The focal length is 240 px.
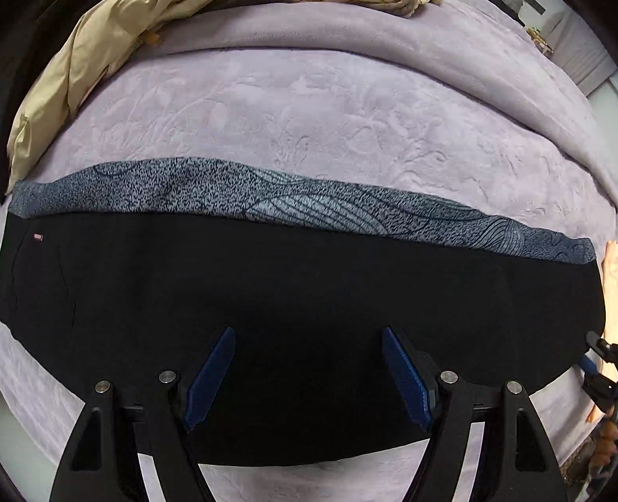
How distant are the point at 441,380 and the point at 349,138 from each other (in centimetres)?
16.0

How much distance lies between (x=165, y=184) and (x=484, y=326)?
0.800 ft

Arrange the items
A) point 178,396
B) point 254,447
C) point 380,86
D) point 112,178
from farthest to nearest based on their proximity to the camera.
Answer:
point 380,86 > point 112,178 > point 254,447 > point 178,396

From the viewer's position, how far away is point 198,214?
146 millimetres

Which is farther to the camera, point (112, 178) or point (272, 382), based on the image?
point (112, 178)

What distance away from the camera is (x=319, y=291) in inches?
5.38

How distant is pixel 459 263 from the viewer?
5.83 inches

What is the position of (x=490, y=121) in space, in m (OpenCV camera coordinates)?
(0.204, -0.150, 0.189)

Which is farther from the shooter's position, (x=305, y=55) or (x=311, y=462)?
(x=305, y=55)

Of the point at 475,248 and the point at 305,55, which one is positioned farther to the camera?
the point at 305,55

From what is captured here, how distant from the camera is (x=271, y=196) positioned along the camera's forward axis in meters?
0.150

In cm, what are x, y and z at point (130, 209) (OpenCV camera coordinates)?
(-13.1, -3.2, 14.2)

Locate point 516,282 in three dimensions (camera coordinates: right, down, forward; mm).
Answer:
(170, 23, 145)

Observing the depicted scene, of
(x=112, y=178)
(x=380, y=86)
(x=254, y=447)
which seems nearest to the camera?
(x=254, y=447)

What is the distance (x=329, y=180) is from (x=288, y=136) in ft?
0.154

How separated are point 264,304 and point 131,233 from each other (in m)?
0.109

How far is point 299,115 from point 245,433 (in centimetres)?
21.8

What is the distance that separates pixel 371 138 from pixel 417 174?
4.3 centimetres

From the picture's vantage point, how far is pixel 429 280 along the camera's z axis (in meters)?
0.143

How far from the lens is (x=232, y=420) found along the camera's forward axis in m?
0.109

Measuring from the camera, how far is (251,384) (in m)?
0.117

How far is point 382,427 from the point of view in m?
0.112

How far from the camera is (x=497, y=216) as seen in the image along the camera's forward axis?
0.158 meters
